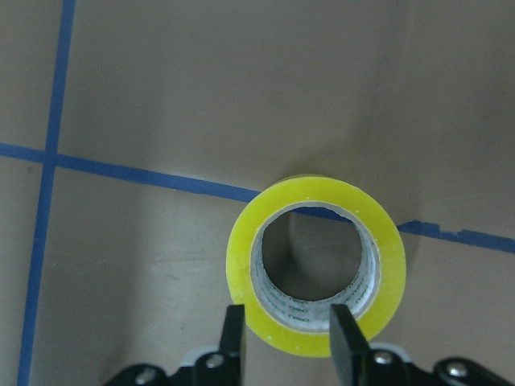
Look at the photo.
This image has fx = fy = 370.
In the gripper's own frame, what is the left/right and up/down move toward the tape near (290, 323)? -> right by 0.7 centimeters / down by 3.0 centimeters
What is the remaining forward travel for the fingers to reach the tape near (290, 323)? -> ~7.2 centimeters
